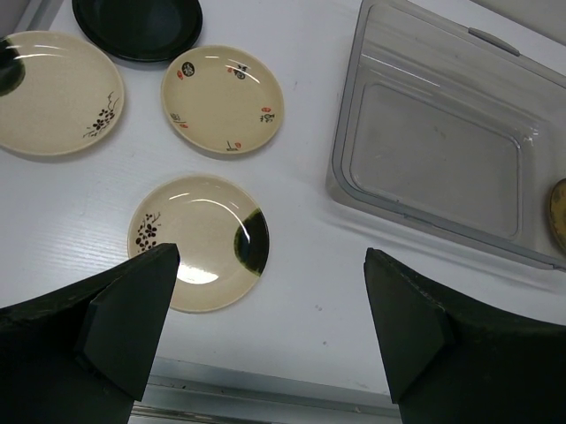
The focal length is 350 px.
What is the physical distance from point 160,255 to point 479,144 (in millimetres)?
574

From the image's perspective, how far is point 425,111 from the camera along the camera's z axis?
0.54 meters

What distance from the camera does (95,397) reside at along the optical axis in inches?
3.44

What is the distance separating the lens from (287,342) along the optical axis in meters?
0.39

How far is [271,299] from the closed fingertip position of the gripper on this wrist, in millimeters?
264

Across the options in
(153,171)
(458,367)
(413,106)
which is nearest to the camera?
(458,367)

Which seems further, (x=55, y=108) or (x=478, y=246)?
(x=478, y=246)

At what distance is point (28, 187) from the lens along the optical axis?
0.36m

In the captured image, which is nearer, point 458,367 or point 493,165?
point 458,367

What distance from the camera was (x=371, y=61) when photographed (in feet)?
1.74

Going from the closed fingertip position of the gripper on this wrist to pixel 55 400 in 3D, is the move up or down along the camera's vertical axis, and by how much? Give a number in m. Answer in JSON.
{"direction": "down", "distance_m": 0.023}

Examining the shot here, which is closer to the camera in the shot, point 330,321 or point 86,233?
point 86,233

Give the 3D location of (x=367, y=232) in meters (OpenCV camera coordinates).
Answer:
(0.111, 0.023, 0.456)

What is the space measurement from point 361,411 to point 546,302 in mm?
338

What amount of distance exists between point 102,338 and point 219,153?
1.146 feet

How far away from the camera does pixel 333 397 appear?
1.291 feet

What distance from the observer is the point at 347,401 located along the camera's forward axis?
1.302ft

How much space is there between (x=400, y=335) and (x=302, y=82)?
44.4cm

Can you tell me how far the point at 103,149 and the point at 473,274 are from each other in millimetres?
506

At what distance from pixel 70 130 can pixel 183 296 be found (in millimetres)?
221

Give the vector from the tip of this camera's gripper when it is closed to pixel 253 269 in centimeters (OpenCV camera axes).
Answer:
(-2.8, 4.5, 24.5)

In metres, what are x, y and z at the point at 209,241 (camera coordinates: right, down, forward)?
(-0.084, 0.030, 0.396)

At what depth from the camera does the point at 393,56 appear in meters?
0.54

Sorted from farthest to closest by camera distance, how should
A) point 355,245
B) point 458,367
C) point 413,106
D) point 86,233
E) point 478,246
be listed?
1. point 413,106
2. point 478,246
3. point 355,245
4. point 86,233
5. point 458,367

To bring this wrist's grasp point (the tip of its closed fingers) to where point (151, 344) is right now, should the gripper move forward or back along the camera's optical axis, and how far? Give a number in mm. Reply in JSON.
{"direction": "back", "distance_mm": 26}

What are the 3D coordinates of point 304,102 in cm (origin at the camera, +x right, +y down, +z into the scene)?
(3.0, -15.5, 48.0)

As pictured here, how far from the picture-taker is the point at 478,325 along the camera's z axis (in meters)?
0.07
